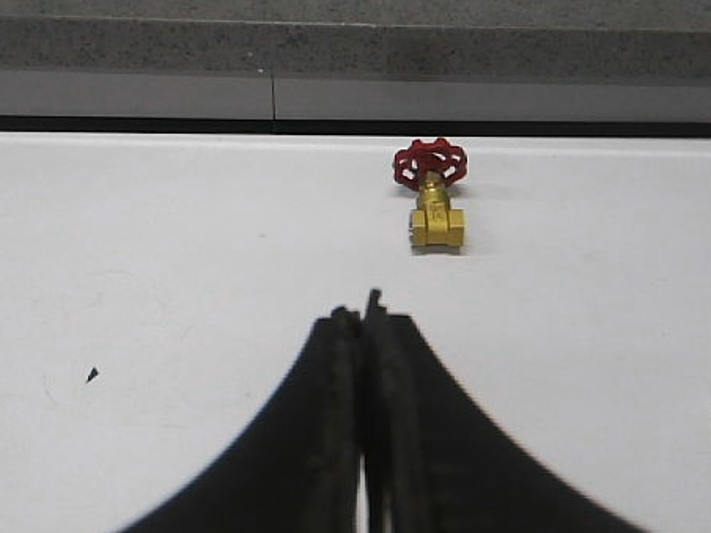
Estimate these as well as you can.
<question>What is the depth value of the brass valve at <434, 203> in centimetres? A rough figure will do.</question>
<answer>The brass valve at <434, 203> is at a depth of 50 cm.</answer>
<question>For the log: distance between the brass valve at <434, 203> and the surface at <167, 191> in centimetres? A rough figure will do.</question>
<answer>The estimated distance from the surface at <167, 191> to the brass valve at <434, 203> is 19 cm.</answer>
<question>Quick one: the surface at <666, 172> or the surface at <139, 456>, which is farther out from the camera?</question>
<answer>Seen from the camera, of the surface at <139, 456> and the surface at <666, 172> the further one is the surface at <666, 172>.</answer>
